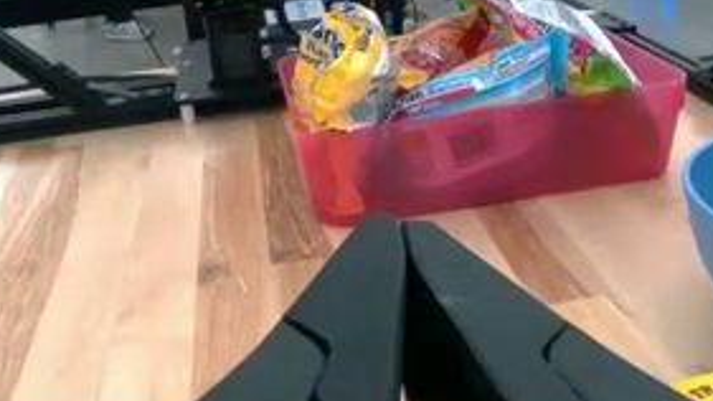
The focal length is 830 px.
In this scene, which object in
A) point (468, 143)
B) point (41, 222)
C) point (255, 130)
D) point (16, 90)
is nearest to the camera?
point (468, 143)

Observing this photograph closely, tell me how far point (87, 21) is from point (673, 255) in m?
0.933

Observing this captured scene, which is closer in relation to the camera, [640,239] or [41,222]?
[640,239]

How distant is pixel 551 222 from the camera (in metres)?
0.512

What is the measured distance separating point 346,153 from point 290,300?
98 millimetres

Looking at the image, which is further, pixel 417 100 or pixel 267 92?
pixel 267 92

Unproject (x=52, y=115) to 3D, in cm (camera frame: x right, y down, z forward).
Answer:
(-27.7, -7.7, 73.7)

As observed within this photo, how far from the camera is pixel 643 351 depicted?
0.396 meters

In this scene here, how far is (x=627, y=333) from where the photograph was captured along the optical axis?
0.409 m

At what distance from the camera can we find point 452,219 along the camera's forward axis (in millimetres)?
527

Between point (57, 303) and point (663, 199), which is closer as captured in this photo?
point (57, 303)

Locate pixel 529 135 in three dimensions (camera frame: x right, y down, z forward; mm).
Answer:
(107, -41, 517)

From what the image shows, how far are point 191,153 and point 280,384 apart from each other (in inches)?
24.57

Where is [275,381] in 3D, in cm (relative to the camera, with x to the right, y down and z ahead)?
(-0.6, 1.4, 6.5)

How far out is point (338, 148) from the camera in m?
0.503

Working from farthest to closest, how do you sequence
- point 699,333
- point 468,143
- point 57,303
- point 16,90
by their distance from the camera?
point 16,90 → point 468,143 → point 57,303 → point 699,333

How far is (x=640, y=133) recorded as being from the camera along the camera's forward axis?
0.532 metres

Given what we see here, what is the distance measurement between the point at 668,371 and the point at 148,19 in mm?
977

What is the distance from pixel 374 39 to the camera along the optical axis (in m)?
0.500

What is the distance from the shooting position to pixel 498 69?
50.0 cm

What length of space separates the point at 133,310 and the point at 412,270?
40.1cm

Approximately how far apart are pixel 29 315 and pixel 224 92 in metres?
0.329

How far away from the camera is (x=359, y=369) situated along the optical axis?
67mm
